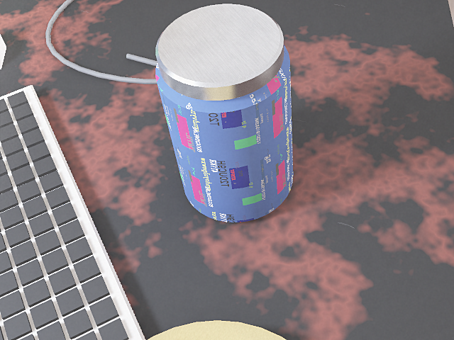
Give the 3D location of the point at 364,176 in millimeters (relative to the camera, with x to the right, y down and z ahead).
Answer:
(111, 5, 490)

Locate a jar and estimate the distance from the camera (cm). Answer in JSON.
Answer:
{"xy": [228, 109], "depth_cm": 37.5}

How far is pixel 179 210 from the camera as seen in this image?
0.487 m

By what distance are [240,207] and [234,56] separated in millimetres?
123

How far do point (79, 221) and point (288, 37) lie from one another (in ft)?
0.930

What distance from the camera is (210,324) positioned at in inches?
15.70

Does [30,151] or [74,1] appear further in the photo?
[74,1]

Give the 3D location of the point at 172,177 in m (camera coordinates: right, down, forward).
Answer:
(-0.046, 0.006, 0.510)

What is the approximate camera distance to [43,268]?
0.448 meters

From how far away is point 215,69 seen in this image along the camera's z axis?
371 millimetres

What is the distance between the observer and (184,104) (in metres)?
0.381

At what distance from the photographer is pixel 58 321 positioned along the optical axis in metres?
0.416

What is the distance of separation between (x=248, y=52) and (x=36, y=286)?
22.4 centimetres

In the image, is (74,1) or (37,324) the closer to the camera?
(37,324)

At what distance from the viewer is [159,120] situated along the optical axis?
1.817 ft

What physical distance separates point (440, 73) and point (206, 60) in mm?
274

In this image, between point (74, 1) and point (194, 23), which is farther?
point (74, 1)

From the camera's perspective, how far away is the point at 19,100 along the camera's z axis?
56.6cm
